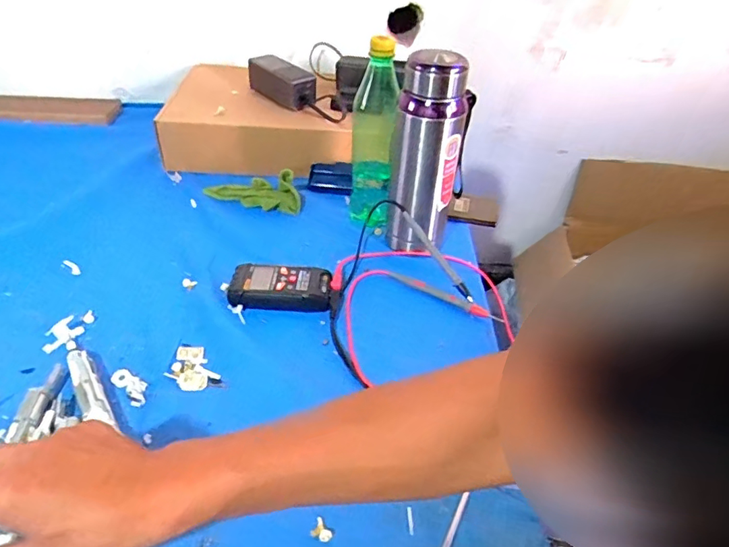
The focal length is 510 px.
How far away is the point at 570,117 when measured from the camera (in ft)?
3.406

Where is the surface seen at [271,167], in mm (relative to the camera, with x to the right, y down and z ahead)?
(-146, -166, 809)

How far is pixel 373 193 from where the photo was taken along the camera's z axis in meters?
0.698

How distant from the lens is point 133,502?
299 mm

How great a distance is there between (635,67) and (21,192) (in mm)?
1057

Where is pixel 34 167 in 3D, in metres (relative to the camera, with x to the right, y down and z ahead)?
(-0.497, -0.159, 0.769)

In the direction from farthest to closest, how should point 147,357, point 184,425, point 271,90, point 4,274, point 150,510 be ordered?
1. point 271,90
2. point 4,274
3. point 147,357
4. point 184,425
5. point 150,510

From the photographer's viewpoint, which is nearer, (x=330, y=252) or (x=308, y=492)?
(x=308, y=492)

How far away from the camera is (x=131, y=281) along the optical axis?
0.610 meters

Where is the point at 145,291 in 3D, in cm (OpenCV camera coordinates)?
(-25.7, 2.1, 59.6)

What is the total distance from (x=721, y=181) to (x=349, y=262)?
856 millimetres

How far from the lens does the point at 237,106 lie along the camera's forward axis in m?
0.821

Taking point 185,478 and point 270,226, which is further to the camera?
point 270,226

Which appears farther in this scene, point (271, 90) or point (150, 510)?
point (271, 90)

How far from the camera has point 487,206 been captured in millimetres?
779

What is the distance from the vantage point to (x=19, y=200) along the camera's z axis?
707mm

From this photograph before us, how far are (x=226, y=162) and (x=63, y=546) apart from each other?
24.24 inches

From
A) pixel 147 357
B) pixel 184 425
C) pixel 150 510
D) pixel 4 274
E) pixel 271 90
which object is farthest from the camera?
pixel 271 90

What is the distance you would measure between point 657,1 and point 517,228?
47.4 cm

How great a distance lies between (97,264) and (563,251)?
3.028 ft

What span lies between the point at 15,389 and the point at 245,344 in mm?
217

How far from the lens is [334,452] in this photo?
0.306 metres

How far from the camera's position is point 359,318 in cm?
60.4
